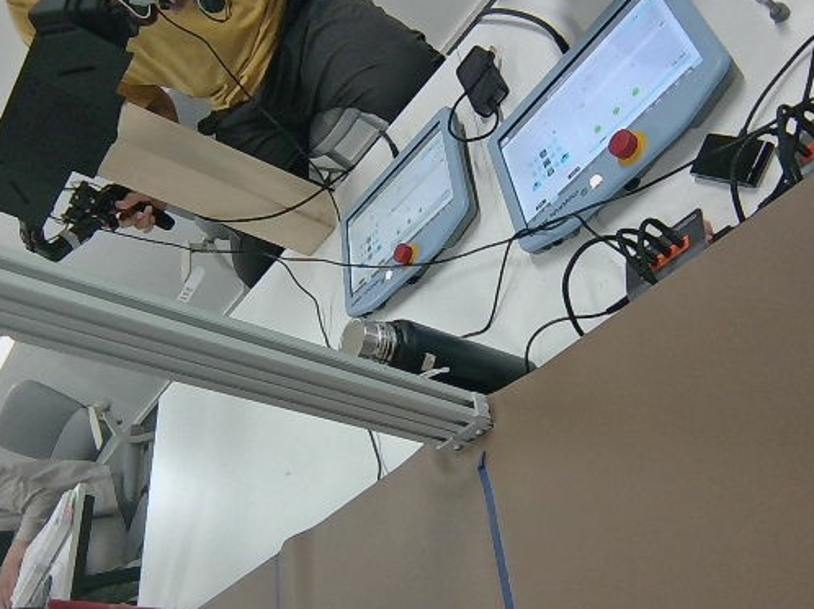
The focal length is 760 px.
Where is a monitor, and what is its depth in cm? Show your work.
Pixel: (648, 69)
Edge pixels: (512, 219), (698, 13)
Apparent span = sqrt((698 - 512)**2 + (219 - 13)**2) = 278 px
True span ~ 29.5 cm
Depth = focal length * true span / apparent span = 760 * 29.5 / 278 = 80.6 cm
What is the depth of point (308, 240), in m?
1.368
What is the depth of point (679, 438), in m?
0.553
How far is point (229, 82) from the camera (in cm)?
157.2
